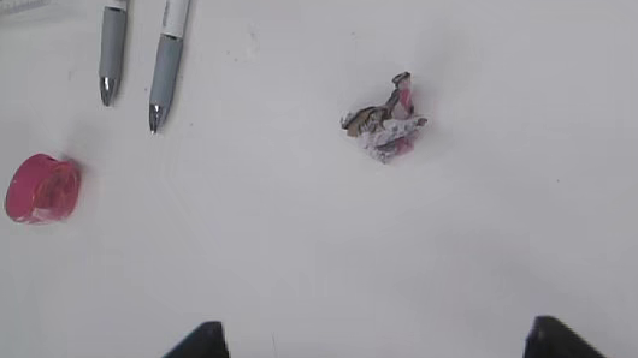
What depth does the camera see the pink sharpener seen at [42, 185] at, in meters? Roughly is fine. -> 0.34
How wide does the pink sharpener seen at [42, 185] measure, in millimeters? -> 39
